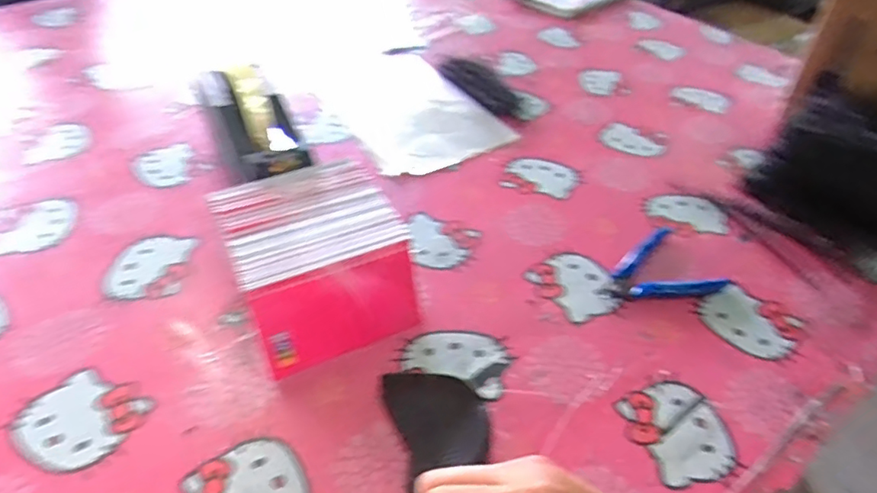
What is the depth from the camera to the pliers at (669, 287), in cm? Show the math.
Opposite edges: (612, 281), (731, 281)
True span parallel to the image plane ≈ 11.2 cm
Span in the image = 731 − 612 = 119 px
Focal length ≈ 580 px
Depth = focal length × true span ÷ span in the image = 580 × 11.2 ÷ 119 = 54.6 cm
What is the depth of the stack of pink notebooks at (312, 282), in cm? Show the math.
Opposite edges: (290, 171), (360, 348)
True span parallel to the image plane ≈ 16.1 cm
Span in the image = √((360 − 290)² + (348 − 171)²) = 190 px
Depth = focal length × true span ÷ span in the image = 580 × 16.1 ÷ 190 = 49.1 cm
